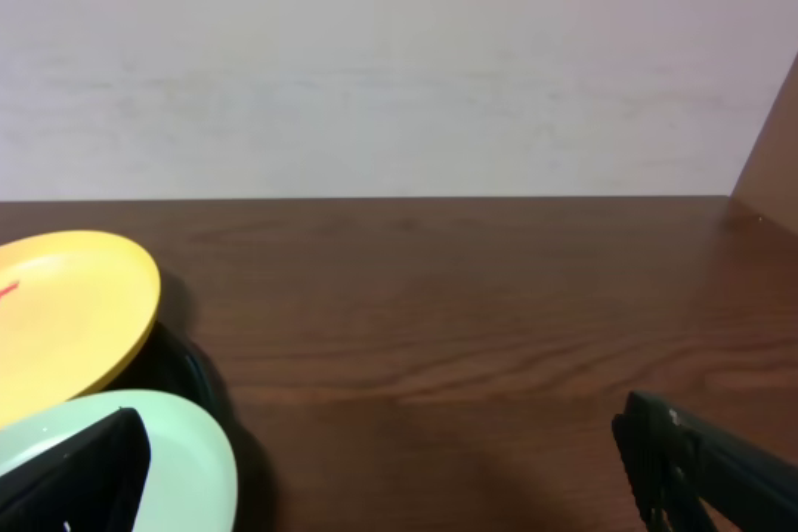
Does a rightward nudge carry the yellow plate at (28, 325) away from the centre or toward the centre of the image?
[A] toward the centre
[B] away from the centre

A

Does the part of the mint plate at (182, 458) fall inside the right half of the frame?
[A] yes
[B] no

B

